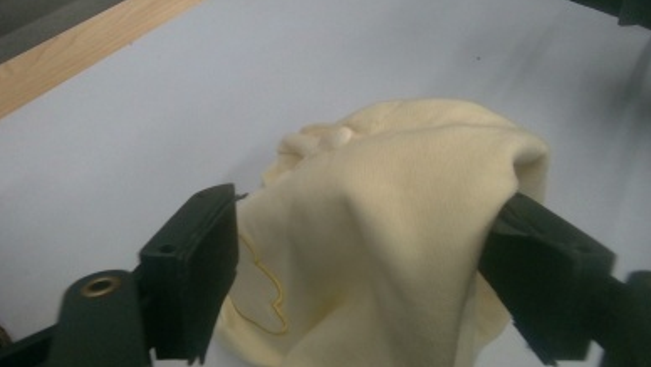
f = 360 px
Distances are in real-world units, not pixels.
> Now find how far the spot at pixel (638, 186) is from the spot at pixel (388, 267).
Somewhere around 337 mm.
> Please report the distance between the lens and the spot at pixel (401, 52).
I'd say 385 mm.
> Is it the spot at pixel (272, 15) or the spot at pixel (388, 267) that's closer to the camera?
The spot at pixel (388, 267) sits closer.
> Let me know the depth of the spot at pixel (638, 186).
About 312 mm.
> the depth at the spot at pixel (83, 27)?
Somewhere near 395 mm.
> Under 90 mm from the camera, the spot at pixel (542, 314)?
Yes.
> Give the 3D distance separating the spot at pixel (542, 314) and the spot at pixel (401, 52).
roughly 355 mm
